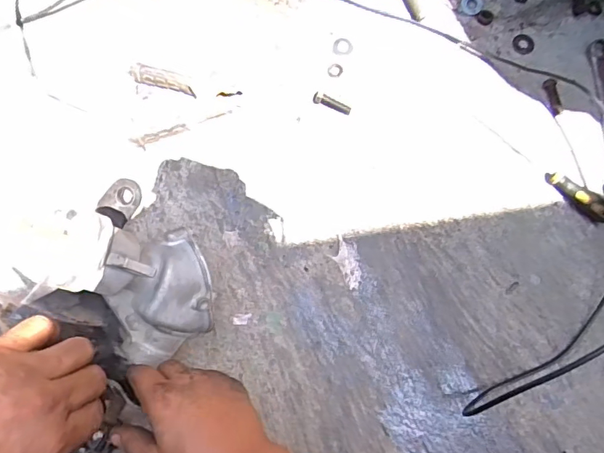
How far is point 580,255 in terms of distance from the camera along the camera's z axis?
1.874 feet

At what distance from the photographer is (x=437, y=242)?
560mm

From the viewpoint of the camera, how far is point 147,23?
623 mm

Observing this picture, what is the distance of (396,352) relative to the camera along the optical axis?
529 mm

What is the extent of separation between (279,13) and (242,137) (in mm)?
186

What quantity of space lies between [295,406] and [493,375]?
22.0 centimetres

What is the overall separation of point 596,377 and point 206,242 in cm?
46.4

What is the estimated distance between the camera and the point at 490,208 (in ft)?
1.892

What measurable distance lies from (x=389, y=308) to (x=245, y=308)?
0.530 ft

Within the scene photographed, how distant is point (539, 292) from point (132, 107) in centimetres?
53.7

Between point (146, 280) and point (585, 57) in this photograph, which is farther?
point (585, 57)

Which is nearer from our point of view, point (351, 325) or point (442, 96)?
point (351, 325)

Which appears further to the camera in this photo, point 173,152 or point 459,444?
point 173,152

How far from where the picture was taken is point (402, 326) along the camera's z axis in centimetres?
53.6

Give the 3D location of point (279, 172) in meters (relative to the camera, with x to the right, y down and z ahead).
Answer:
(-0.027, -0.065, 0.580)

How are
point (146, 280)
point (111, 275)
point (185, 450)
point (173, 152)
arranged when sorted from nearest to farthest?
1. point (185, 450)
2. point (111, 275)
3. point (146, 280)
4. point (173, 152)

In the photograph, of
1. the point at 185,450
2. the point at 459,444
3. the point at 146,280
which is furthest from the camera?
the point at 459,444

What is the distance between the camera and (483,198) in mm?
578

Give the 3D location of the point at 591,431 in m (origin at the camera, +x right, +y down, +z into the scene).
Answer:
(0.316, 0.223, 0.522)

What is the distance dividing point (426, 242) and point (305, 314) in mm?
165

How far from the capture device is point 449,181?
582 millimetres

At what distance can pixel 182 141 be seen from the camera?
581 millimetres

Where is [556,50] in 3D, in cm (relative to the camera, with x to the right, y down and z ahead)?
(33.6, -23.3, 63.3)
